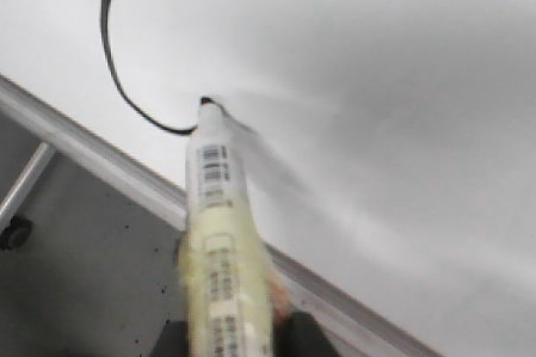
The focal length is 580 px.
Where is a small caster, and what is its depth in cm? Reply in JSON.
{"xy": [18, 231], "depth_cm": 115.8}
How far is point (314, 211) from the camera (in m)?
0.17
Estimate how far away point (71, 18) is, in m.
0.18
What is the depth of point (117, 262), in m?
1.13
